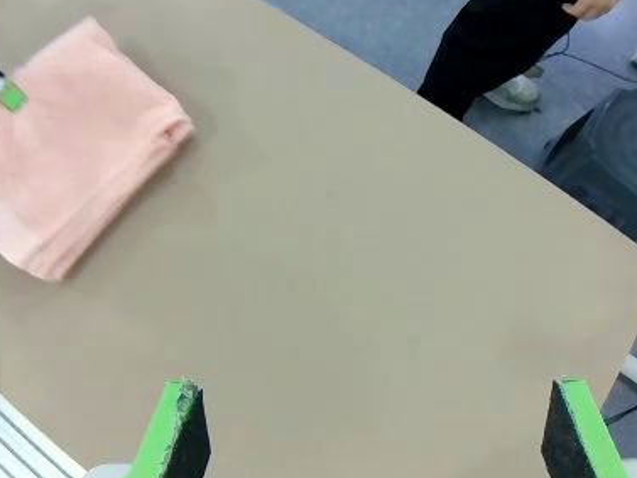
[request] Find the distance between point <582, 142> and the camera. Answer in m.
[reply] Point <582, 142> sits 1.34 metres from the camera.
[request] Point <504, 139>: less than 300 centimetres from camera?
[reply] yep
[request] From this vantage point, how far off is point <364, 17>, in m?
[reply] The distance between the lens and point <364, 17> is 1.85 metres.
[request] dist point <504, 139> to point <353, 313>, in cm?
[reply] The estimated distance from point <353, 313> to point <504, 139> is 129 centimetres.
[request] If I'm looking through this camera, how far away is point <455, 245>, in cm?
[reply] In camera coordinates, point <455, 245> has a depth of 70 centimetres.
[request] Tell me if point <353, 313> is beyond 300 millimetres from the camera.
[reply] yep
